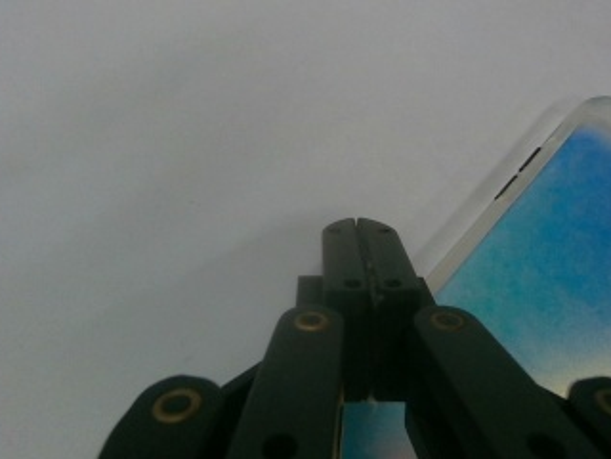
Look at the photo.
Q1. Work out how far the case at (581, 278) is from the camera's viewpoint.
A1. 116 mm

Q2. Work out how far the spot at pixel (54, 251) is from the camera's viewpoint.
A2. 111 mm

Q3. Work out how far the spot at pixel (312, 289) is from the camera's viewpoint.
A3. 86 mm

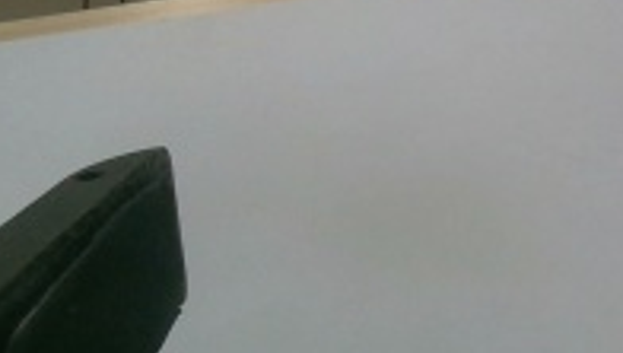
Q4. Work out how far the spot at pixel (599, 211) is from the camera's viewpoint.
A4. 248 mm

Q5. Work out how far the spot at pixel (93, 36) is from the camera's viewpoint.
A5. 409 mm

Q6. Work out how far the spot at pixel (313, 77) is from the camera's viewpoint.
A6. 353 mm

